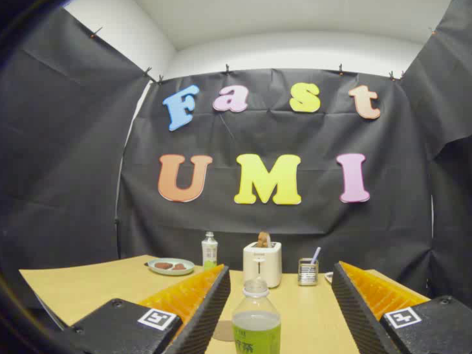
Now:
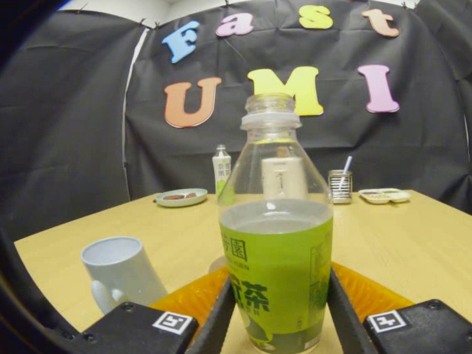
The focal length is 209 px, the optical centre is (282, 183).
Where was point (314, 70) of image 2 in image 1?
[297, 159]
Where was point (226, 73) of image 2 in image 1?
[217, 153]
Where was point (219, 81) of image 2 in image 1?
[210, 161]
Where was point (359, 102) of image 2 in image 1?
[334, 192]
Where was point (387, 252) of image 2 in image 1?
[337, 328]
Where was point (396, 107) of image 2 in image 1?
[366, 196]
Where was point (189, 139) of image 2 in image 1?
[178, 212]
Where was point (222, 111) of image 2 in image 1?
[210, 192]
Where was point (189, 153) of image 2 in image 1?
[178, 226]
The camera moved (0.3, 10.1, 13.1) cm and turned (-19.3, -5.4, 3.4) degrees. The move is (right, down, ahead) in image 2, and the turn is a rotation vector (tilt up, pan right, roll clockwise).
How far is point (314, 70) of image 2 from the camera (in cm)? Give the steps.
Match in image 1: (297, 159)
Lens distortion: too large to triangulate
Depth by eye ≈ 79.6 cm
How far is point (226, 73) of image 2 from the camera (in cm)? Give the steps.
Match in image 1: (217, 153)
Lens distortion: too large to triangulate
Depth by eye ≈ 85.5 cm
